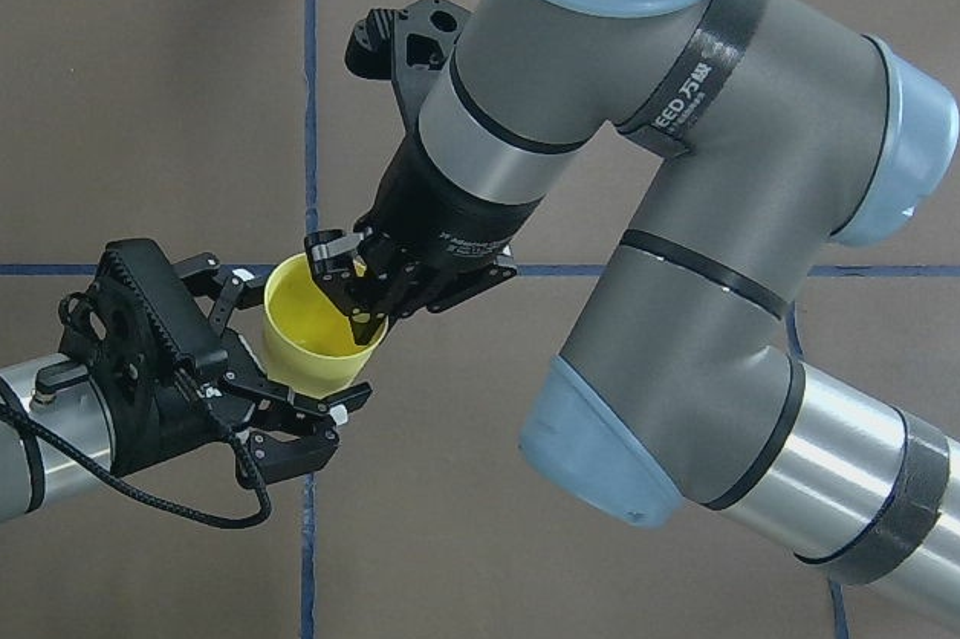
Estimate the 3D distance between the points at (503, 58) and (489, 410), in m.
0.441
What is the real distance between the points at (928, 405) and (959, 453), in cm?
46.4
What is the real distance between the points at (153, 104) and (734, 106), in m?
0.639
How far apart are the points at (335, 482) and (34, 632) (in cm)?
25.0
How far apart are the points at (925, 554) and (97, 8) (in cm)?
83.4
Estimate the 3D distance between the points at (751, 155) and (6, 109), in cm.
71.6
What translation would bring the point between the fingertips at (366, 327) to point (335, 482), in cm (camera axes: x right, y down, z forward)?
-1.9, 11.0, 15.0
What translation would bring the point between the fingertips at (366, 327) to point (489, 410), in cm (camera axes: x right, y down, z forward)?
10.4, 5.4, 17.4
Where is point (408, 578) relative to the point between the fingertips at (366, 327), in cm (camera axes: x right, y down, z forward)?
3.6, 18.0, 12.5
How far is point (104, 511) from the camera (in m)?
0.823
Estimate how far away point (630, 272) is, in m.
0.444
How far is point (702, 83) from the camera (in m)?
0.415
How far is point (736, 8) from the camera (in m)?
0.409
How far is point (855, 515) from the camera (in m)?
0.438
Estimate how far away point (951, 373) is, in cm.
86.4
